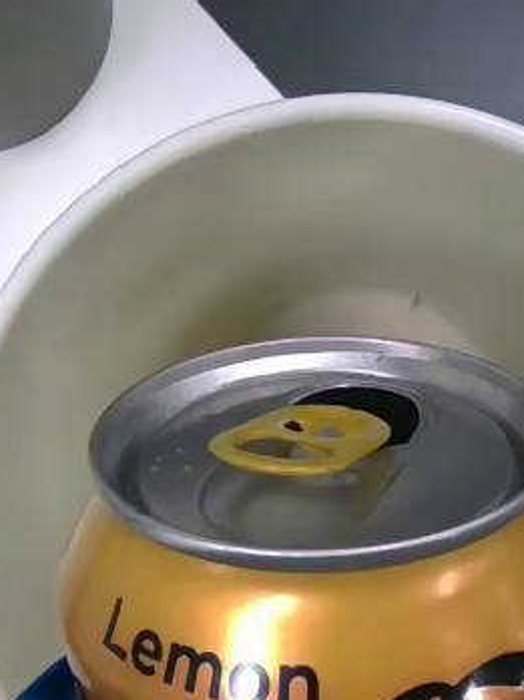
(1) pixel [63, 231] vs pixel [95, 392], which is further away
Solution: Pixel [95, 392]
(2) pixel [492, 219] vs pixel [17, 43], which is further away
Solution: Pixel [17, 43]
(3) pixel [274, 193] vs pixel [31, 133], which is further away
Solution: Pixel [31, 133]
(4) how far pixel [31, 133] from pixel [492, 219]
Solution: 12.0in
